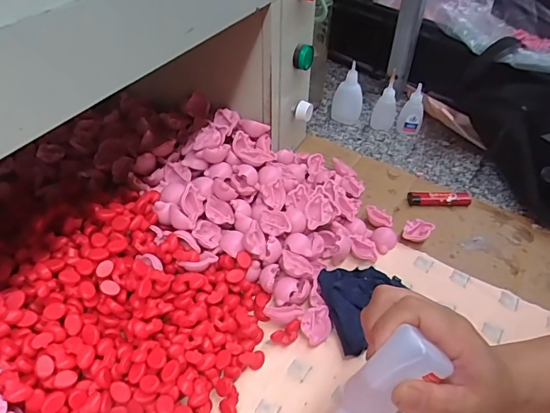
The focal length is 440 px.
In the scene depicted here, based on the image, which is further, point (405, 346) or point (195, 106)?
point (195, 106)

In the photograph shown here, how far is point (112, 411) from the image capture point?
0.327m

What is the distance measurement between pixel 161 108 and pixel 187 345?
32.6 centimetres

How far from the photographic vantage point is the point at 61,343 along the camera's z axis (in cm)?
33.2

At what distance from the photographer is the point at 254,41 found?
0.451 meters

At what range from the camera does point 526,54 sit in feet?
1.865

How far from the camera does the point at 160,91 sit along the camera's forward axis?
530 mm

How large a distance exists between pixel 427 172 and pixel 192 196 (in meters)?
0.329

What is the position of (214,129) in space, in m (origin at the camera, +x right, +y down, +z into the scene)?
(-0.067, -0.085, 0.483)

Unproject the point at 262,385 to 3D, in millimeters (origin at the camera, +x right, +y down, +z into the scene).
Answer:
(-11, 152, 372)

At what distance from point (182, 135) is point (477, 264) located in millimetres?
360

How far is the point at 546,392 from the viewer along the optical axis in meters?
0.298

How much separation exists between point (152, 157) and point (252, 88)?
0.471ft

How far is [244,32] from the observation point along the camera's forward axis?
44.0 centimetres

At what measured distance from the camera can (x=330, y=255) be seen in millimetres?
466

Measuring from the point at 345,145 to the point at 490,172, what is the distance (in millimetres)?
197

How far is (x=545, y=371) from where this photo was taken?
0.989 feet

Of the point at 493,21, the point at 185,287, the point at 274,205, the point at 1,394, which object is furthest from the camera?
the point at 493,21

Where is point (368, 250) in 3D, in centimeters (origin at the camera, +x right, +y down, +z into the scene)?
(10.0, 4.7, 47.2)

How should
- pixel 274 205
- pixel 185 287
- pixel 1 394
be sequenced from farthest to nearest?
pixel 274 205 → pixel 185 287 → pixel 1 394

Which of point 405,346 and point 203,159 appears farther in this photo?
point 203,159

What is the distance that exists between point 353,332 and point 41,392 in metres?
0.251

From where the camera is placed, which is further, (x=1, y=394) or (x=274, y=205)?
(x=274, y=205)
